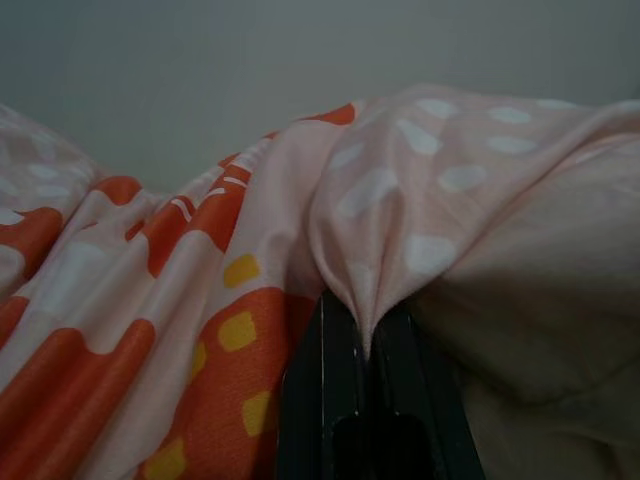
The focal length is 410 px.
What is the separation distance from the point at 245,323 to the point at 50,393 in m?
0.055

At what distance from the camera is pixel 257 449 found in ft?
0.245

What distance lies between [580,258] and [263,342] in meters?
0.063

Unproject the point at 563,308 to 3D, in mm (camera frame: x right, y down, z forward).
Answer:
(45, 14, 75)

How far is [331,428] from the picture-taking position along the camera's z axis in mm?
62

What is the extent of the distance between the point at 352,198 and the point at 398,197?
12mm

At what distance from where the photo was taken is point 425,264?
0.270 ft

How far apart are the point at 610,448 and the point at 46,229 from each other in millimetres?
192

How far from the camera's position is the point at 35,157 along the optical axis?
197mm

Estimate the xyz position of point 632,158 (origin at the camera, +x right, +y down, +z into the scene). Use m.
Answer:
(0.063, -0.015, 0.081)

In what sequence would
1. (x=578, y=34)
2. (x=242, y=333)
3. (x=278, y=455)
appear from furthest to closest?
(x=578, y=34)
(x=242, y=333)
(x=278, y=455)

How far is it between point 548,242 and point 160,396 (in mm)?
95

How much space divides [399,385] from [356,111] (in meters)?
0.123

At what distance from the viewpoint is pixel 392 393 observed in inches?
2.67

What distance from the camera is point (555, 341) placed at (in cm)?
8.0

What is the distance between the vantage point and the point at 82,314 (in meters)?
0.112

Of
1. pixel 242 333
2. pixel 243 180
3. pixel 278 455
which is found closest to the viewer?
pixel 278 455

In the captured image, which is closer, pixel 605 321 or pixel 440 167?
pixel 605 321

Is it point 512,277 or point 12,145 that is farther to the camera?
point 12,145

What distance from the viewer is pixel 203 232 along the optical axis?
0.126 metres

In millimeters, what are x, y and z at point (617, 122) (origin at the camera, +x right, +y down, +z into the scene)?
(74, -28, 100)

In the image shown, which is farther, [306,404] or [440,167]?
[440,167]

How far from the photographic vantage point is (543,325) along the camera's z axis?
8.0 centimetres
